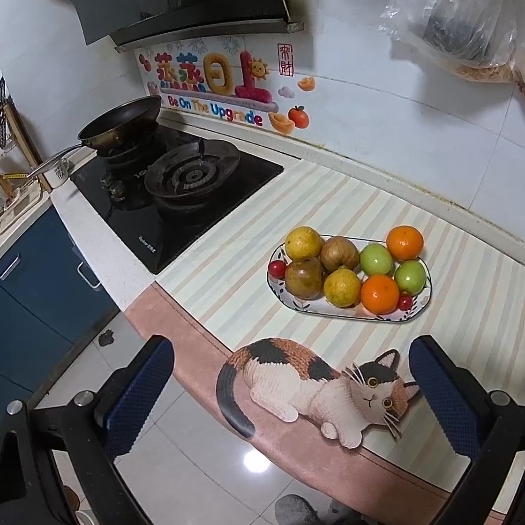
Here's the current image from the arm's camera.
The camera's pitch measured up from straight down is 37°.
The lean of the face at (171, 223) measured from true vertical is 90°.
